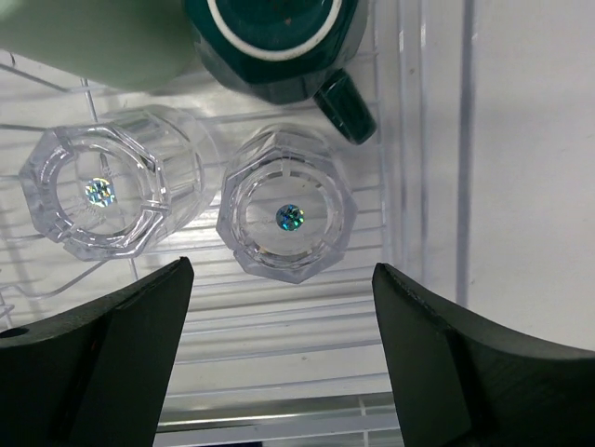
1. Find the distance between the surface at x=407, y=380 and the camera. Use metres. No need to be exact. Tell me briefly.
About 0.11 m.
2. Along the viewing direction, how far away is the surface at x=144, y=345 in metres? No need to be exact. Answer in a sentence.
It's about 0.11 m away.
3. Of the surface at x=347, y=431 and the surface at x=34, y=275, which is a longer way from the camera? Answer in a sentence.
The surface at x=347, y=431 is further away.
4. How far does the surface at x=222, y=97 lie from the point of view of this shot in metres? No need to be exact. Tell me briefly.
Close to 0.26 m.
5. The surface at x=399, y=220 vs the surface at x=333, y=44: is the first one nearer the camera? Reply YES or NO.
NO
